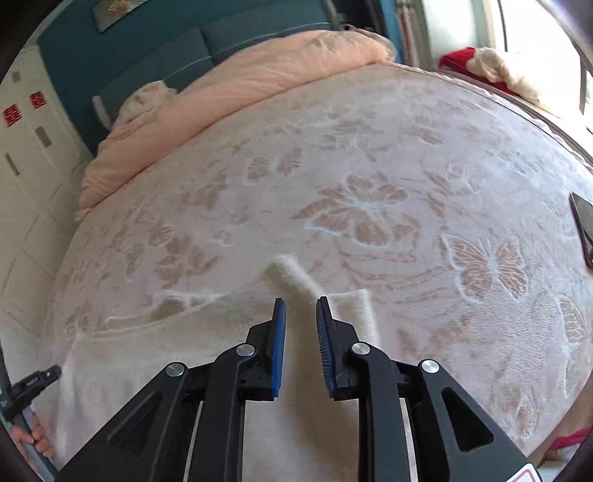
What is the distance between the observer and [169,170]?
0.58m

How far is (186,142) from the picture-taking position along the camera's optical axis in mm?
727

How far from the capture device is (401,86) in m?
0.57

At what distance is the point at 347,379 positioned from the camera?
0.219 feet

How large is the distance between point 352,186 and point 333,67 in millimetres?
921

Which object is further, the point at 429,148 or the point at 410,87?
the point at 410,87

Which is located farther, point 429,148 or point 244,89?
point 244,89

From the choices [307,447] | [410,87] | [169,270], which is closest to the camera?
[307,447]

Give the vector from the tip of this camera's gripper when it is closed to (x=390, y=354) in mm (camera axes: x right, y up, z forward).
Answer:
(75, -49, 35)

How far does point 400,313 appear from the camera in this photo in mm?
183

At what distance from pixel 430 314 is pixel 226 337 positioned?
18.6cm

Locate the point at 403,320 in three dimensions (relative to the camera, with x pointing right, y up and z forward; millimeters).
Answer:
(92, -62, 178)

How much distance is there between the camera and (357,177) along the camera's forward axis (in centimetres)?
31.6

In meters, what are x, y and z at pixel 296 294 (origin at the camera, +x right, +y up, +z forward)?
(-0.001, -0.039, 0.198)

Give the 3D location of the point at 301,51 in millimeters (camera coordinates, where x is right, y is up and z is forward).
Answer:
(17, 939, 791)

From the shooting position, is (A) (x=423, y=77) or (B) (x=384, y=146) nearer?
(B) (x=384, y=146)

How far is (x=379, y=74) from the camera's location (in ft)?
2.33

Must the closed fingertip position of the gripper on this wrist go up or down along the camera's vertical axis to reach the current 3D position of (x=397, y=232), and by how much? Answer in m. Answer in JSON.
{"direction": "up", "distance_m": 0.056}

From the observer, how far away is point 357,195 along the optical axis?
0.956ft

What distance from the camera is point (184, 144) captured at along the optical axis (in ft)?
2.35

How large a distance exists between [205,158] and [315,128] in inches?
11.51

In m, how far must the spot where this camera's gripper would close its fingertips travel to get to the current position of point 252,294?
0.09

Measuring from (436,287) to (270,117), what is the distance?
0.63 meters

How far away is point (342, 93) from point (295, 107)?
0.16 metres

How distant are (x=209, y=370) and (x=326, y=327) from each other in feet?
0.17

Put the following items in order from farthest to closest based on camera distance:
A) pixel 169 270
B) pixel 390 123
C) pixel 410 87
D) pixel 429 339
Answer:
pixel 410 87, pixel 390 123, pixel 169 270, pixel 429 339

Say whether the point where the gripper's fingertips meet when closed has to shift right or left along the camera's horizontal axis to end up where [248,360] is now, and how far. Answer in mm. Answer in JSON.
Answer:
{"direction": "left", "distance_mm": 18}
